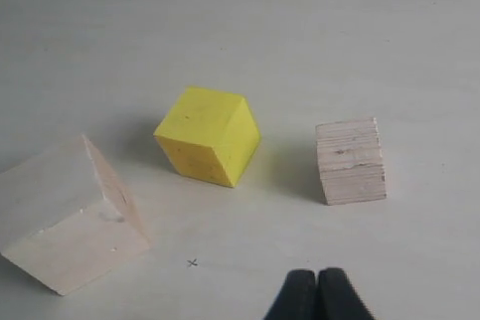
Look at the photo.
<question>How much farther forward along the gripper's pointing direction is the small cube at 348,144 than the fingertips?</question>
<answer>~10.5 inches</answer>
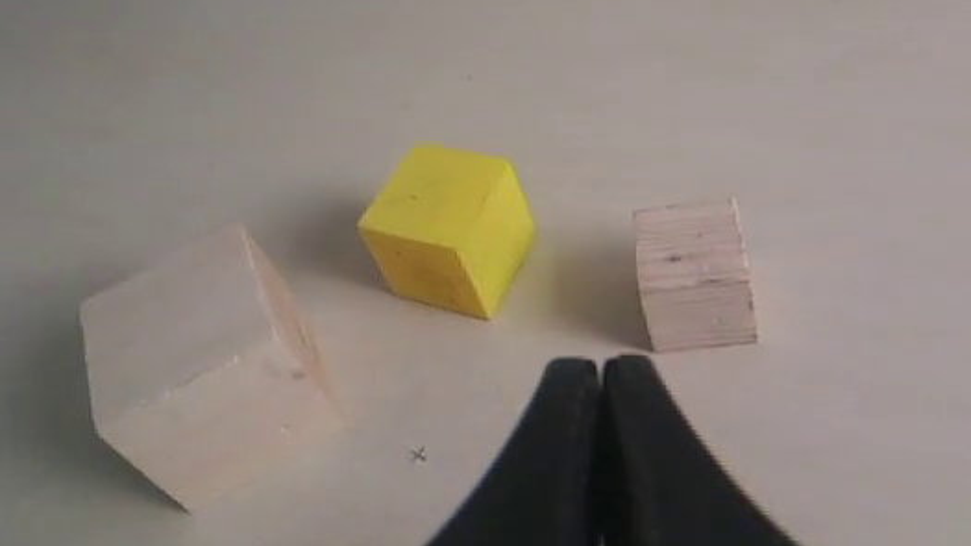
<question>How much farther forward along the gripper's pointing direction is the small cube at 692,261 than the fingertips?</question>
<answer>~10.6 inches</answer>
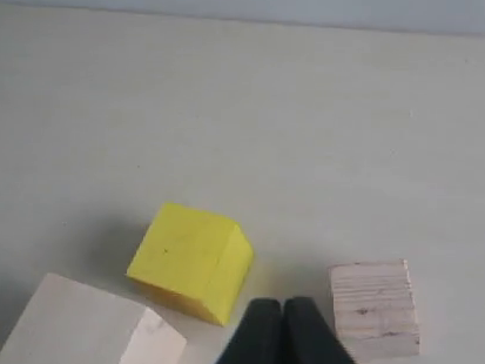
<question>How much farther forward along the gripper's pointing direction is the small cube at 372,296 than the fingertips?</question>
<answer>~8.3 inches</answer>
